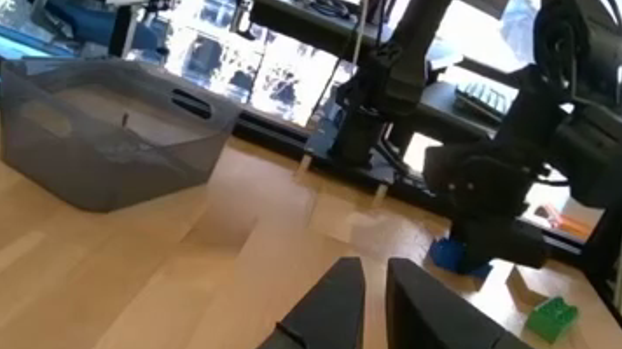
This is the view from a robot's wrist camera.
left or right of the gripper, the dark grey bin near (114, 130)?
left
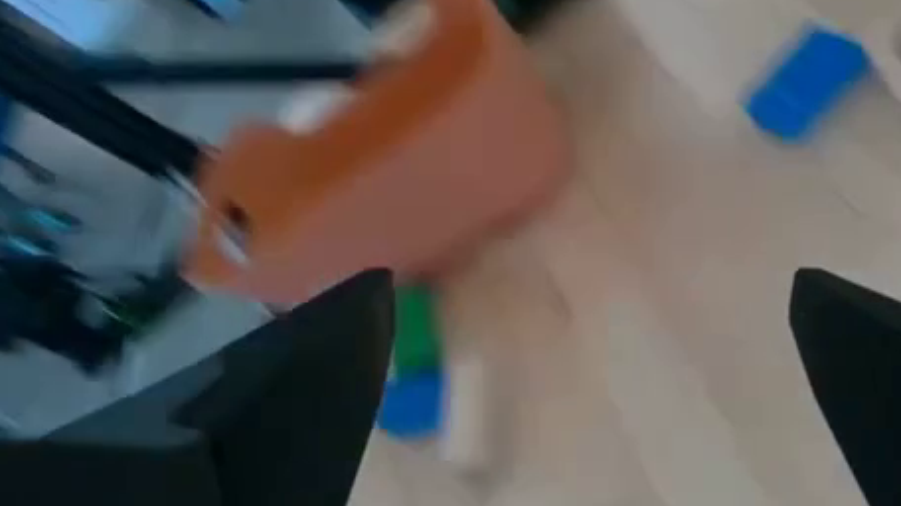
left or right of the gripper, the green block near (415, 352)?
left
